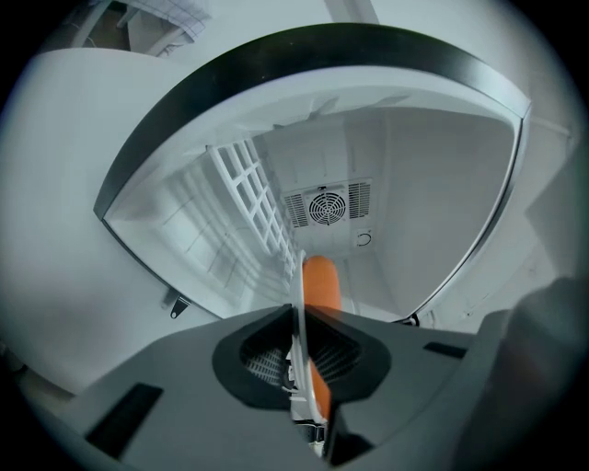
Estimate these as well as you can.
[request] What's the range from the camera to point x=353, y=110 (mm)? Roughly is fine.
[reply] 169 millimetres.
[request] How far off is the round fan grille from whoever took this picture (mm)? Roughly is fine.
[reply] 296 millimetres.
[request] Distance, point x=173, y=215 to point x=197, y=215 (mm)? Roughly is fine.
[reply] 54 millimetres.
